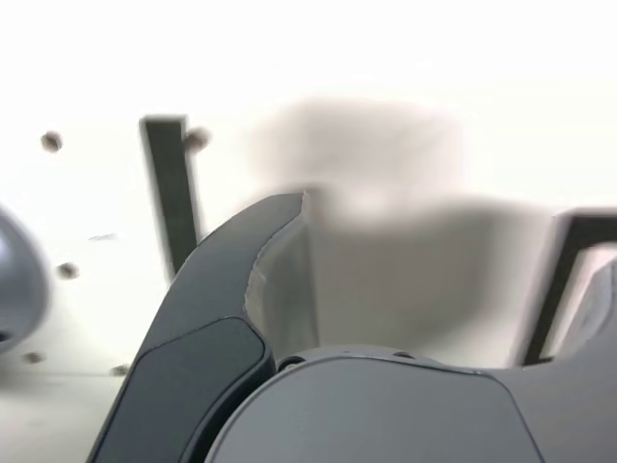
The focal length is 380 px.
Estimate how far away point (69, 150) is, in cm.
16.5
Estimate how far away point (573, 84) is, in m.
0.15
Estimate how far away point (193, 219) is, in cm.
17.9
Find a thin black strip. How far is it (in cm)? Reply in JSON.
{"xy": [161, 132], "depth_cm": 16.1}
